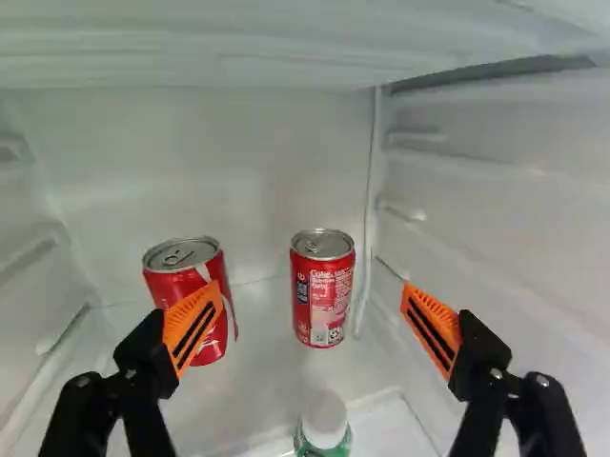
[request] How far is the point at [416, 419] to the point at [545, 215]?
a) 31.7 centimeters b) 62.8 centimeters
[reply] a
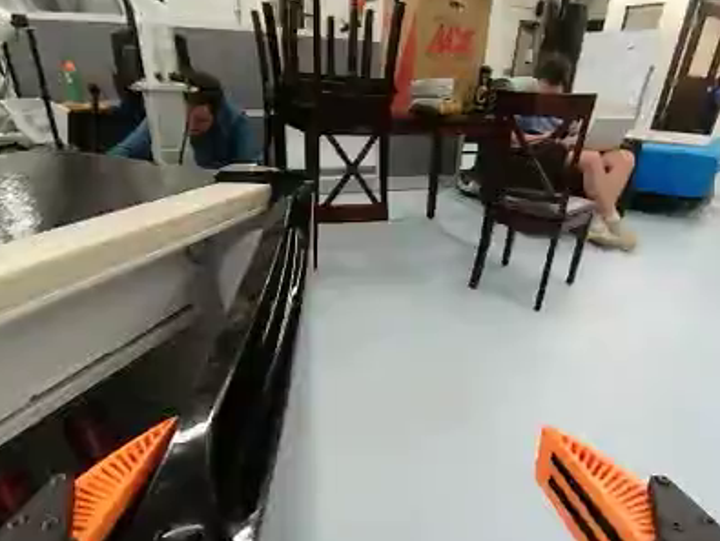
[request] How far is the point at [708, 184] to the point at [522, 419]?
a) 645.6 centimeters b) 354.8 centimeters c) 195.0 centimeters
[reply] b
